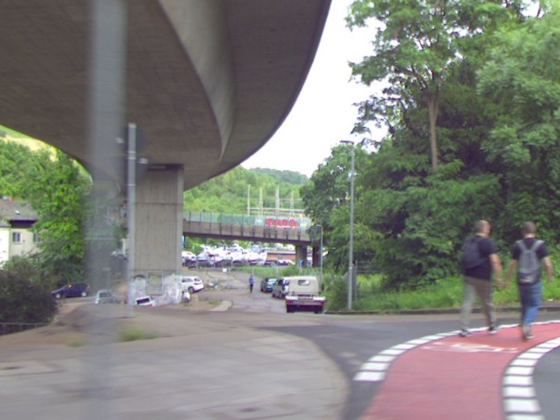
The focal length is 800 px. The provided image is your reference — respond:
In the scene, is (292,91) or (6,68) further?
(292,91)

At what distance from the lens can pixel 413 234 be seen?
26.9 metres

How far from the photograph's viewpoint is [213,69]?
101 feet

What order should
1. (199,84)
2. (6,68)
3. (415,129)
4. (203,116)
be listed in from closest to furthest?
(6,68) → (199,84) → (415,129) → (203,116)

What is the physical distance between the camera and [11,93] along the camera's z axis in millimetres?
30294

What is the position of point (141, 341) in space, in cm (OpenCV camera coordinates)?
(-205, 186, 1169)

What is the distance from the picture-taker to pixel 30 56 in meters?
24.0

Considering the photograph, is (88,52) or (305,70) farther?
(305,70)

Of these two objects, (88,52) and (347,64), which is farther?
(347,64)

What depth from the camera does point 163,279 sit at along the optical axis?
67.1 m

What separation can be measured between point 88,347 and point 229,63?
25151 millimetres

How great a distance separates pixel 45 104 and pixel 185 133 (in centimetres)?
1368

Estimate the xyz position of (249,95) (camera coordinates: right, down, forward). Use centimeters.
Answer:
(-185, -648, 4702)

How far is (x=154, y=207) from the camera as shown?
67097 mm

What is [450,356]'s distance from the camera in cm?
1005

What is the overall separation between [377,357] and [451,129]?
22359 mm

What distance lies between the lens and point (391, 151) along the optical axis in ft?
99.9

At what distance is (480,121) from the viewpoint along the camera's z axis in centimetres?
3231

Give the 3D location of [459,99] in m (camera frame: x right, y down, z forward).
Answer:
(7.93, -4.71, 35.59)

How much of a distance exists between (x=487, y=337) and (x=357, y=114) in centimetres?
1927

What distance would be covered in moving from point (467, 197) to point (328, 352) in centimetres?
1963

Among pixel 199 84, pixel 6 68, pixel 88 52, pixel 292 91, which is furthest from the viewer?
pixel 292 91

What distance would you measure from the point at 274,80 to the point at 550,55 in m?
21.0
